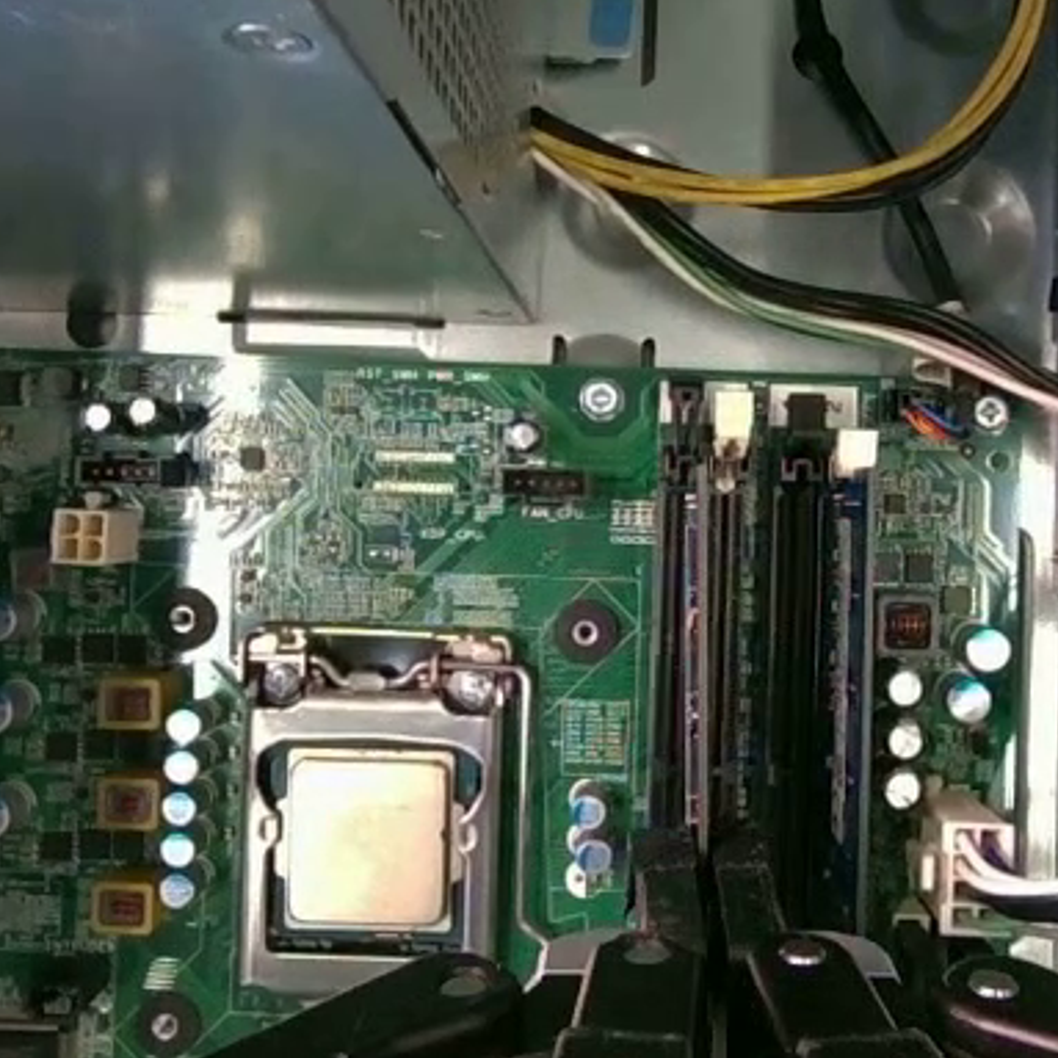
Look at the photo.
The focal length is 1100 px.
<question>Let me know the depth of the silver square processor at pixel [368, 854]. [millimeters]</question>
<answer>195</answer>
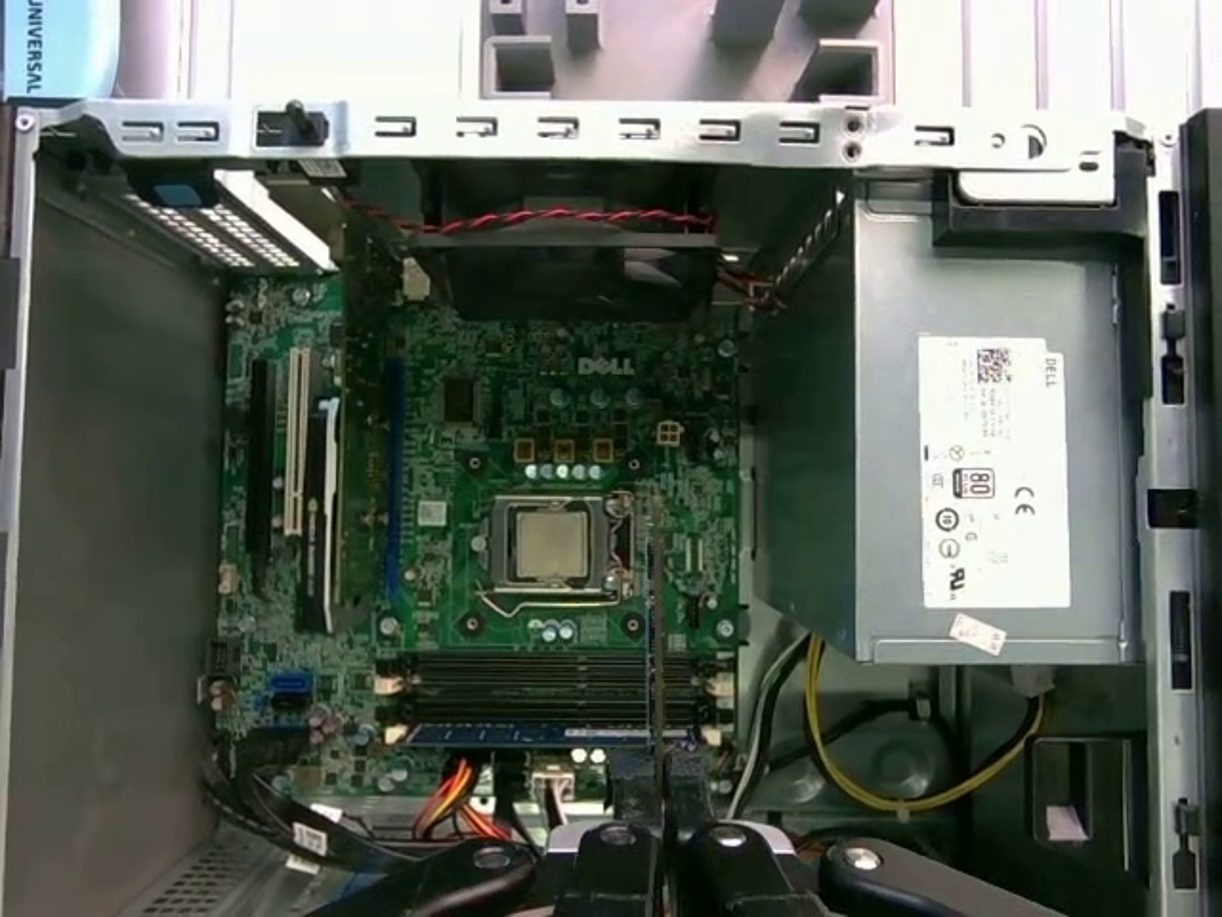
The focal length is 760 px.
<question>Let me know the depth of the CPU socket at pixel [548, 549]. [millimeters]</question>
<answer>350</answer>
